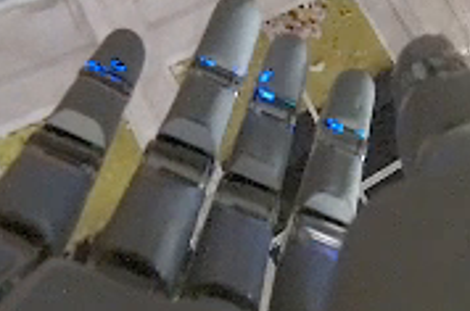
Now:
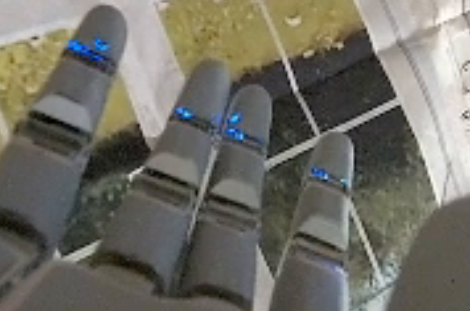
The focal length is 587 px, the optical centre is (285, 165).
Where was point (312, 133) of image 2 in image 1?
hidden
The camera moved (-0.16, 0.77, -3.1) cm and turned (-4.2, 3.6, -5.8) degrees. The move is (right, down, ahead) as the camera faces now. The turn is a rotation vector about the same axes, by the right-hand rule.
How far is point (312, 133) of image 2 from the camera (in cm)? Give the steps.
Same point in image 1: hidden, so can't triangulate
Depth ≈ 42.7 cm
